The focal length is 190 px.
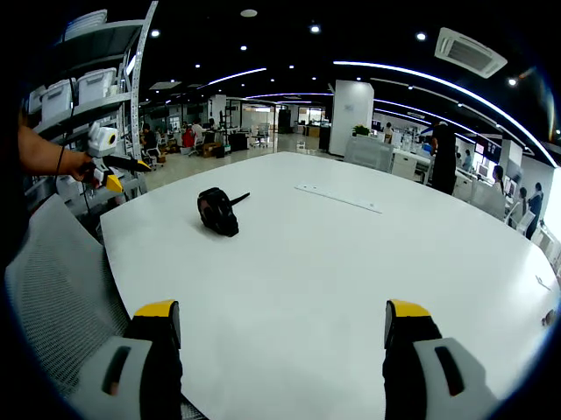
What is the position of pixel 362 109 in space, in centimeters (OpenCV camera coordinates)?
(235.9, -321.1, 448.0)

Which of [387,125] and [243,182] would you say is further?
[387,125]

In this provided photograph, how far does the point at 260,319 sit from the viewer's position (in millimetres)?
212

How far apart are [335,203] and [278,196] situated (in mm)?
171

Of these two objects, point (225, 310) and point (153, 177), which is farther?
point (153, 177)

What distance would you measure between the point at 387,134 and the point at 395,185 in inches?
210.74

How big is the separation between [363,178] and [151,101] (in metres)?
7.305

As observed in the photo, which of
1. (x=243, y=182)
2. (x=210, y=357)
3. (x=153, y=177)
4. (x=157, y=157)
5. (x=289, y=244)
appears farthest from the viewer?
(x=157, y=157)

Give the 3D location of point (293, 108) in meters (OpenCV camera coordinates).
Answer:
(0.328, -3.572, 5.344)

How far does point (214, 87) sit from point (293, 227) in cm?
693.3

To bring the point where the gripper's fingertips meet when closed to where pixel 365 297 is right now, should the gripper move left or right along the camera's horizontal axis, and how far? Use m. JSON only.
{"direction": "right", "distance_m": 0.120}

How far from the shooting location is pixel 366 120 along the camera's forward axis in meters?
4.546

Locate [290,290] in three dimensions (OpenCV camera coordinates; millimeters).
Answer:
(11, 108, 257)

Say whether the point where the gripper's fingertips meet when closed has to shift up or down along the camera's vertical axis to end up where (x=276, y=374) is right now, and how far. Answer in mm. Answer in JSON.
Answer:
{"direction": "down", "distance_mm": 108}

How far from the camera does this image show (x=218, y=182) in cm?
64.9

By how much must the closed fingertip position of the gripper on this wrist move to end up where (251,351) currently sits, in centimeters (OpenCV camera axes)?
(-4.1, 9.3, 4.6)

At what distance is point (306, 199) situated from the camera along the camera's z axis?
0.547 m

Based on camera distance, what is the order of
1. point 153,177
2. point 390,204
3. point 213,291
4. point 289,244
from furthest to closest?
point 153,177, point 390,204, point 289,244, point 213,291

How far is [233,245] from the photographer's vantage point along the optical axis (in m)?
0.344

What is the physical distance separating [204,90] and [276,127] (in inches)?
120.71

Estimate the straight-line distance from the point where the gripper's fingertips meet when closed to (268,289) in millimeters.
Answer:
142

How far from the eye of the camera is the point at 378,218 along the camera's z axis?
46.2cm

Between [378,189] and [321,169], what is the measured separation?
1.007 ft

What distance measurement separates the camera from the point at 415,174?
2611 mm

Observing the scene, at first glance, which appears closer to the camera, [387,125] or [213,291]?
[213,291]

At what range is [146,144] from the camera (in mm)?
3165

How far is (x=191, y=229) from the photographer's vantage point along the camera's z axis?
37.9 cm
